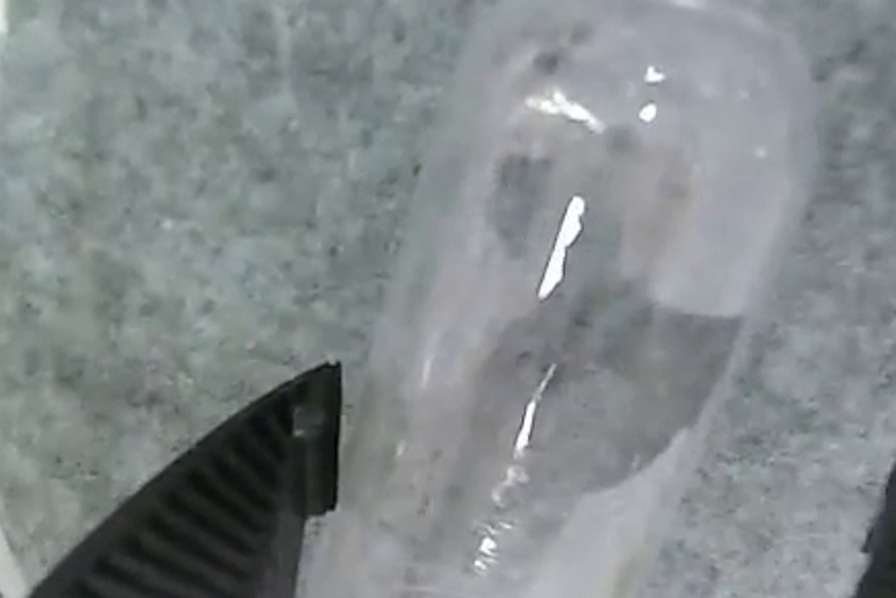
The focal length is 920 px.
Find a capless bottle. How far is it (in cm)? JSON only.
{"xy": [631, 210], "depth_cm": 12.3}
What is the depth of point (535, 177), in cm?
12.1
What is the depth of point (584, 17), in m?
0.116
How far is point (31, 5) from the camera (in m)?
0.116
